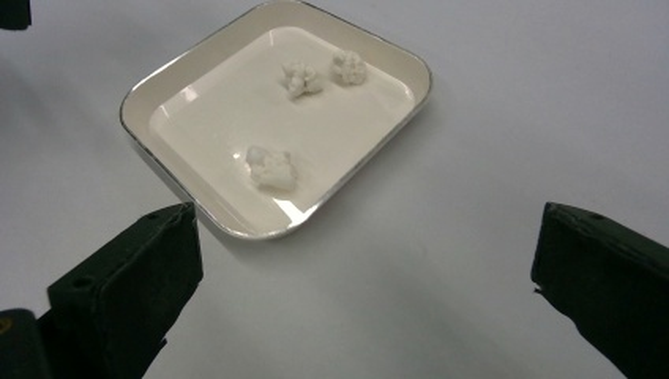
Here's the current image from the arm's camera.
From where this photo was taken, how far away is the spot at (32, 237) in cm? Round it. Format: JSON
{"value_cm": 19}
Report the depth value at the spot at (24, 261). (in cm) Round it. Format: JSON
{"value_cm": 18}
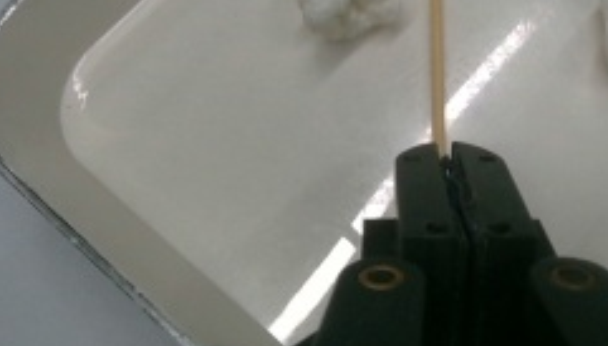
From where this photo was taken, how far away is the glossy cream tray at pixel (31, 97) in cm? Round it. Format: JSON
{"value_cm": 13}
Report the depth value at the spot at (573, 200). (in cm) Round it. Format: JSON
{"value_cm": 11}
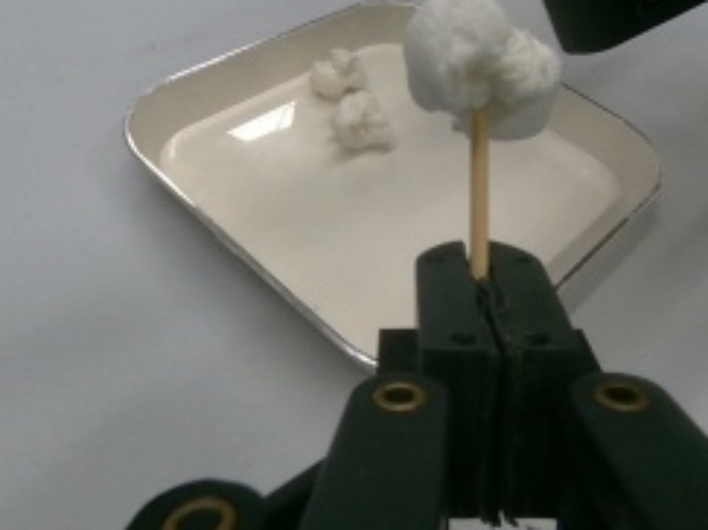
From where this photo was taken, how far away is the spot at (552, 214) in cm? Round it. Format: JSON
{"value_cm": 22}
Report the depth value at the spot at (426, 449). (in cm) Round it. Format: JSON
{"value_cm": 6}
